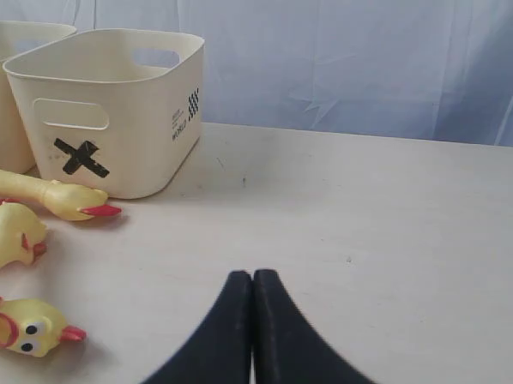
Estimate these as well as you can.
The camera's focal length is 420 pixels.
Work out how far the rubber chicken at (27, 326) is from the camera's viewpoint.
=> around 28.6 cm
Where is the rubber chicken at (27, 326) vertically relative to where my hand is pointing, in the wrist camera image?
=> 11.3 cm down
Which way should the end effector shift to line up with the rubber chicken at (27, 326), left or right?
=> left
